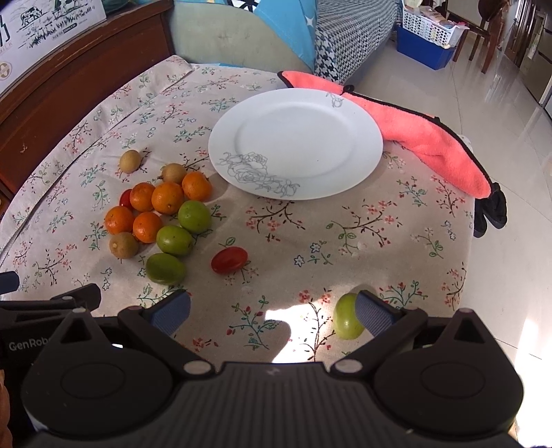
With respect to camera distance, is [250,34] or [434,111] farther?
[434,111]

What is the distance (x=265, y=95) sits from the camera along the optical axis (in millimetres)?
328

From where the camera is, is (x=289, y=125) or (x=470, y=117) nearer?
(x=289, y=125)

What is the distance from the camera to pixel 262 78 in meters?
0.401

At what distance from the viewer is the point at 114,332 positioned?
7.5cm

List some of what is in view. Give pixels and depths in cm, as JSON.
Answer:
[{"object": "bare white round plate", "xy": [296, 144], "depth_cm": 28.7}]

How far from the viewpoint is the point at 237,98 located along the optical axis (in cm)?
36.7

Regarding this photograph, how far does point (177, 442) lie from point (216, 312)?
0.567 feet

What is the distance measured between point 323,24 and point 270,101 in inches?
14.59

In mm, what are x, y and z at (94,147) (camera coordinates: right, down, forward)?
(-291, -139, 332)

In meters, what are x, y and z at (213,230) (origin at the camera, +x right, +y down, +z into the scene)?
(-0.055, -0.002, 0.238)

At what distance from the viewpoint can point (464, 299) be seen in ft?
1.618

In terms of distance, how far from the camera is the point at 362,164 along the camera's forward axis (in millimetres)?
252

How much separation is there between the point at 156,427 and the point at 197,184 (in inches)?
8.77

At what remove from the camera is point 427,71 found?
1.122 m

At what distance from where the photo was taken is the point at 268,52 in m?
0.388

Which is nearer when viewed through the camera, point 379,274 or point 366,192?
point 379,274

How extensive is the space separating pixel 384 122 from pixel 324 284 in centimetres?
21.3
